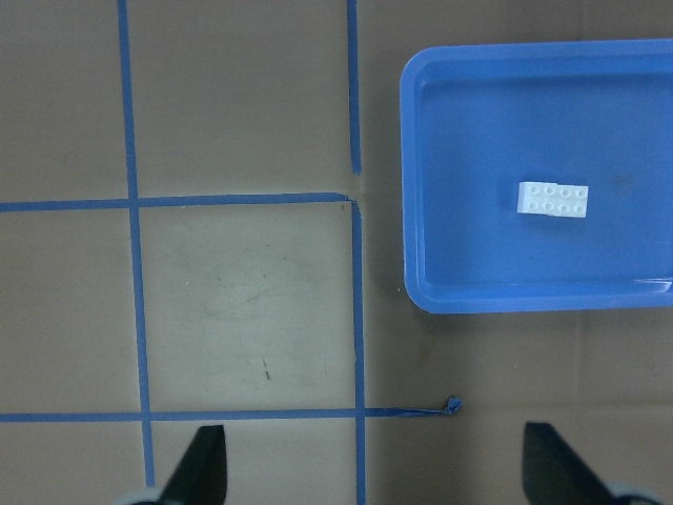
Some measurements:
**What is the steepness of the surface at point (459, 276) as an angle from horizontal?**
1°

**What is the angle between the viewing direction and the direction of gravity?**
5°

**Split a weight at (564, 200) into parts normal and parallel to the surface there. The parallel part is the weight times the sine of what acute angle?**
1°

